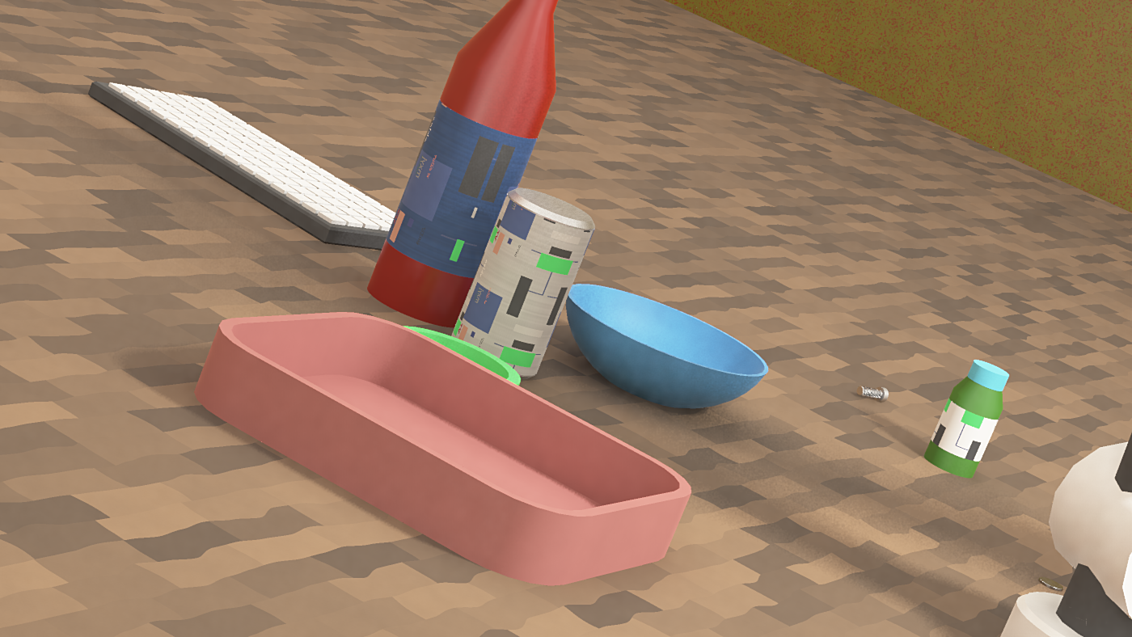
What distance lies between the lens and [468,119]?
6.722 feet

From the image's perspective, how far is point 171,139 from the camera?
2.30 metres

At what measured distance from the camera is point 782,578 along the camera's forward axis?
1.81 meters

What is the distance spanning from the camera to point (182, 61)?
2.66 meters

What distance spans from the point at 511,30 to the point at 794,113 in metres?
1.97

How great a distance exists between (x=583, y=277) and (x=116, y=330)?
0.73 metres

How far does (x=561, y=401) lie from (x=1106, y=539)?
1.361 feet

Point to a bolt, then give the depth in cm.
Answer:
(874, 393), 240.5 cm

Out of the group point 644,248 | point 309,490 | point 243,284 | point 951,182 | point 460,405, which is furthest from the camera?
point 951,182

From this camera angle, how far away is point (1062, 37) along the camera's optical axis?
14.552 ft

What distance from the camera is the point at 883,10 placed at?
4.56 metres

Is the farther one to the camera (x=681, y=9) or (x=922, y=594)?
(x=681, y=9)

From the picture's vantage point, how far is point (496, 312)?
6.581 ft

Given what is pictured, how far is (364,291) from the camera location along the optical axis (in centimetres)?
209.9

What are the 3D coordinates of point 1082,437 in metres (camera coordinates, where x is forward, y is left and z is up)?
(2.602, -0.466, -0.108)

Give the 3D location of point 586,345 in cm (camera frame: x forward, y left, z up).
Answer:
(210.0, -1.5, -2.0)

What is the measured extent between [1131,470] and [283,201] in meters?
0.73

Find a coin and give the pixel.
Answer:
(1050, 584)
